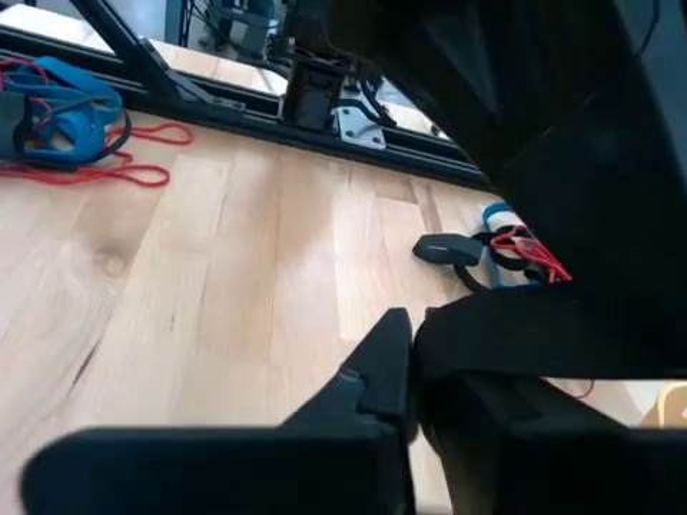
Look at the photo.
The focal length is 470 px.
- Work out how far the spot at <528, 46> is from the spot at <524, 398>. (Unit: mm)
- 49 millimetres.
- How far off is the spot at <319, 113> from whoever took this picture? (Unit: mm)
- 478 millimetres.
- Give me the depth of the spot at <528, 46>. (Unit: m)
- 0.064 metres.
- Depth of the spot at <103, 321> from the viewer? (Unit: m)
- 0.278 metres.
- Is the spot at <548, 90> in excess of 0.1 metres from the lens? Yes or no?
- No.
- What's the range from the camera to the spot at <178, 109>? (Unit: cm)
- 46.1 centimetres.
